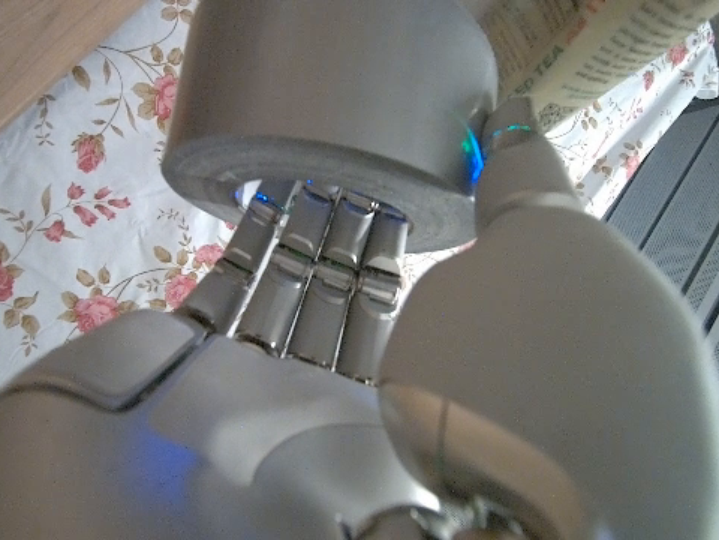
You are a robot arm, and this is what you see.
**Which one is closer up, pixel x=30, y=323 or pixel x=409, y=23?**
Of pixel x=30, y=323 and pixel x=409, y=23, the one in front from the camera's view is pixel x=409, y=23.

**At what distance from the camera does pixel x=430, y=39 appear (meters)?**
The range from the camera to pixel x=430, y=39 is 0.092 meters.

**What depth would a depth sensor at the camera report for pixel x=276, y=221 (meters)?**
Along the camera's viewing axis, pixel x=276, y=221 is 0.122 meters out.

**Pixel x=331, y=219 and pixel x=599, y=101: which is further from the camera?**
Checking pixel x=331, y=219 against pixel x=599, y=101, the farther from the camera turns out to be pixel x=599, y=101.

